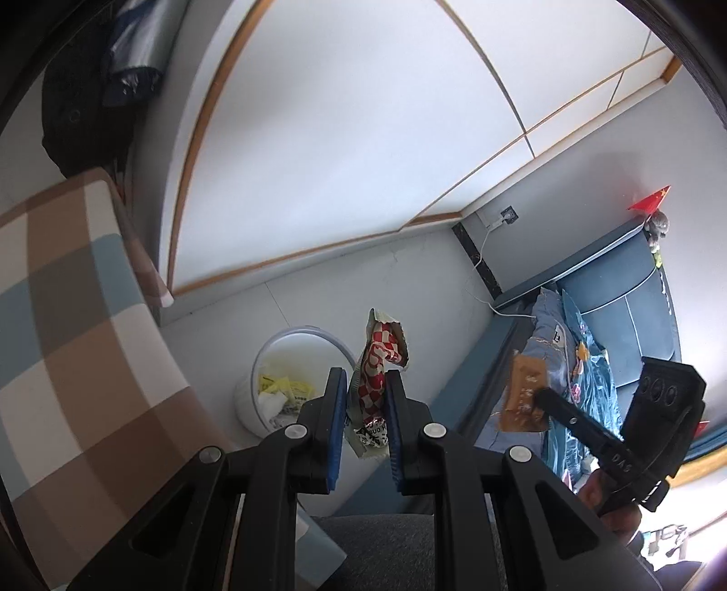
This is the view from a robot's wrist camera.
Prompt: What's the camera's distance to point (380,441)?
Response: 11.5 centimeters, roughly.

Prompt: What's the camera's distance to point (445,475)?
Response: 5.5 centimeters, roughly.

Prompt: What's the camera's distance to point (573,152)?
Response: 95.9 centimeters, roughly.

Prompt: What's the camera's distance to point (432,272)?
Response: 122.9 centimeters, roughly.

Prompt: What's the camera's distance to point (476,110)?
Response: 37.8 centimeters, roughly.

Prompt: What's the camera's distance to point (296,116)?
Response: 23.4 centimeters, roughly.

